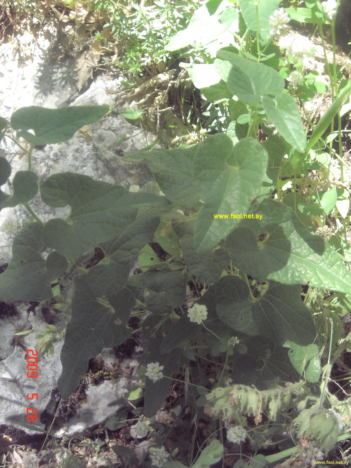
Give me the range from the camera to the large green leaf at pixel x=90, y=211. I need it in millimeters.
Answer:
297 mm
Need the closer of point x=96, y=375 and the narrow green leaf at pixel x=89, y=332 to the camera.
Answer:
The narrow green leaf at pixel x=89, y=332
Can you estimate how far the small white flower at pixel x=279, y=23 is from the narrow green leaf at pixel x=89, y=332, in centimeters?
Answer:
33.2 cm
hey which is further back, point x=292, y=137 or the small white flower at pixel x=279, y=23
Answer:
The small white flower at pixel x=279, y=23
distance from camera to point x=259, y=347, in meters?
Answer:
0.346 m
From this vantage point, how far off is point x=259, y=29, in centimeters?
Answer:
34.9 cm
